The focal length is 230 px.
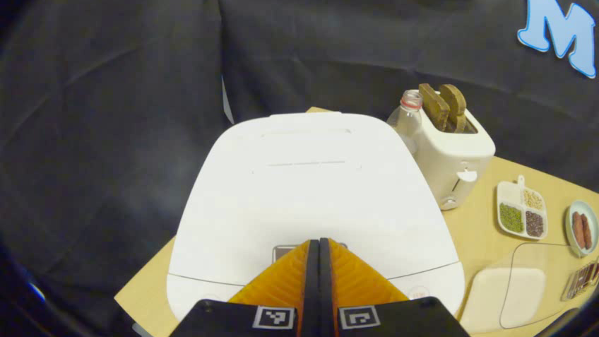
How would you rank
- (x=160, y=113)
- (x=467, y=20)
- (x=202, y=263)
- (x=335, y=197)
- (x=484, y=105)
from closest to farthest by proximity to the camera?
(x=202, y=263) → (x=335, y=197) → (x=467, y=20) → (x=484, y=105) → (x=160, y=113)

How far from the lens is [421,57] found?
0.472 m

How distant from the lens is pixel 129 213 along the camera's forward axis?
626 millimetres

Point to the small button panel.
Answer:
[286,253]

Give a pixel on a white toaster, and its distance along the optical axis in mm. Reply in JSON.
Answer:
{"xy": [456, 156], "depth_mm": 292}

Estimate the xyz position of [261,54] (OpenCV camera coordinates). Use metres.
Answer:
(-0.130, -0.416, 0.636)

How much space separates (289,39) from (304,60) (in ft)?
0.292

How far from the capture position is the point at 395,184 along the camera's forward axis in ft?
0.738

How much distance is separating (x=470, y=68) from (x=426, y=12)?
0.696 ft

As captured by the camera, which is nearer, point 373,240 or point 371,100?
point 373,240

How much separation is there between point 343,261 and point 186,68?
2.489 feet

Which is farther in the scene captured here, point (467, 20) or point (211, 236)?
point (467, 20)

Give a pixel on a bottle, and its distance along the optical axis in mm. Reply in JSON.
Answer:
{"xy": [407, 116], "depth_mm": 339}

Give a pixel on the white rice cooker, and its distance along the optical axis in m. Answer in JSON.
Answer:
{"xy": [316, 188], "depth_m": 0.232}

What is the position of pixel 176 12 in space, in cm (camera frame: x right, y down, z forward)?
(-40.1, -52.9, 45.7)

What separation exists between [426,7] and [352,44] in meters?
0.249

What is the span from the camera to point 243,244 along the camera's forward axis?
18.6 cm

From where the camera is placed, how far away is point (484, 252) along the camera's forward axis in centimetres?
29.4

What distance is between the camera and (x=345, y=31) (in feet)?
1.640

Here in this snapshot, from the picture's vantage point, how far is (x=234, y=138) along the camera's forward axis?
0.291 metres

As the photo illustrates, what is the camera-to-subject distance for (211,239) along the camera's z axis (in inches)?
7.40
